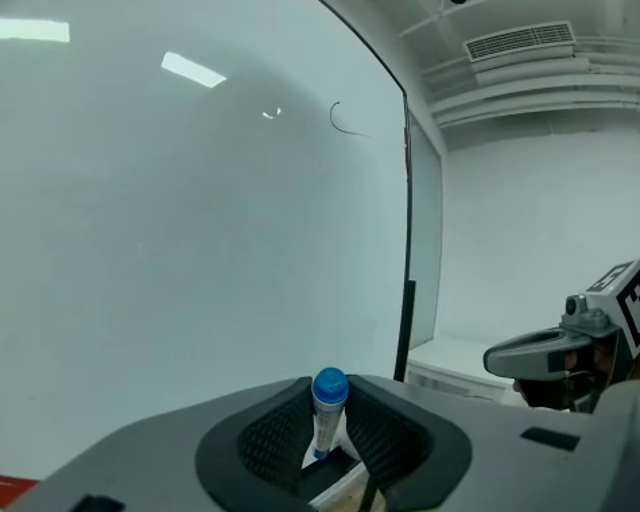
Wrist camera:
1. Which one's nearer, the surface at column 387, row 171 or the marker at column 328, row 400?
marker at column 328, row 400
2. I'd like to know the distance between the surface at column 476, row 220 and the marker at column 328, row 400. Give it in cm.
200.8
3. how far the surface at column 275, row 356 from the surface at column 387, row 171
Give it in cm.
39.2
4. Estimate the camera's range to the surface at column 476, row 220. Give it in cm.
151.3
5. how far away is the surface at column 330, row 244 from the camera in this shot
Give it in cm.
27.4
